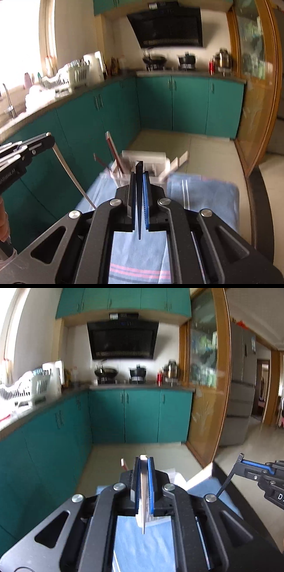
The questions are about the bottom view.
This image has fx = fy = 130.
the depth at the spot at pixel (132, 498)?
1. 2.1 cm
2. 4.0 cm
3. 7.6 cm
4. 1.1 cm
3. 7.6 cm
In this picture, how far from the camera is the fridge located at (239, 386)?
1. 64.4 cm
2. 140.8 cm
2. 140.8 cm
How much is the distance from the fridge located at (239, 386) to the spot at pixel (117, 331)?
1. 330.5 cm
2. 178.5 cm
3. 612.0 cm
2. 178.5 cm
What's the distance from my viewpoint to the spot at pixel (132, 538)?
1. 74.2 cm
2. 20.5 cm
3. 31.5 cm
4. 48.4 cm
3. 31.5 cm
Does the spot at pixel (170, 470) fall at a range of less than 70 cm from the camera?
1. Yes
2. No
1. Yes
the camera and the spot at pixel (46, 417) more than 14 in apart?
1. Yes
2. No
1. Yes
